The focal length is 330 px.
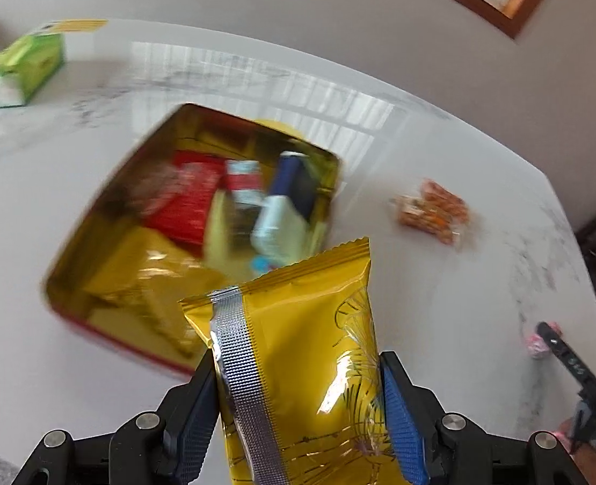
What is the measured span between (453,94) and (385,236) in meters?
1.132

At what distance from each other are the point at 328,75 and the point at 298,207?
374mm

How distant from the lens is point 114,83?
370 millimetres

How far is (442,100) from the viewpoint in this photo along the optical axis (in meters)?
1.174

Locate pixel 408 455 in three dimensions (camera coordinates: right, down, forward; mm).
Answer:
(29, 54, 69)

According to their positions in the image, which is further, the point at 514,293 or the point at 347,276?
the point at 514,293

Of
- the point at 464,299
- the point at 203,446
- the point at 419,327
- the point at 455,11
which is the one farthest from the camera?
the point at 455,11

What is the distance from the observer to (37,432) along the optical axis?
0.150 meters

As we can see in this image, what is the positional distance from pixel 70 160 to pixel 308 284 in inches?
12.57

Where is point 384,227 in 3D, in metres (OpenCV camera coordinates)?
(0.096, -0.018, 0.359)

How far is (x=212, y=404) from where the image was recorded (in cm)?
8.9

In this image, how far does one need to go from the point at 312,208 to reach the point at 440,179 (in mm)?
256

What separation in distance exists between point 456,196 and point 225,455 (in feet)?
1.332

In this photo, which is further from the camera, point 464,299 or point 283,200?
point 464,299

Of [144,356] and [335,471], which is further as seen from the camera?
[144,356]

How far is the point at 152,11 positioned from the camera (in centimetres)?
88.7

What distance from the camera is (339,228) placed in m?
0.337

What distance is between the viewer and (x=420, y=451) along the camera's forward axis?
6.3 cm

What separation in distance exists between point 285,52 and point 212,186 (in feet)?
1.311

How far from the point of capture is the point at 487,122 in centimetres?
121.9

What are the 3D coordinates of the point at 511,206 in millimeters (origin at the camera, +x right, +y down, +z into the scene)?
(385, -72, 505)

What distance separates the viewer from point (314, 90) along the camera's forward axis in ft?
1.602

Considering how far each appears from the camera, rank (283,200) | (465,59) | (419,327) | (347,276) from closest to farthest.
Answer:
(347,276) < (283,200) < (419,327) < (465,59)
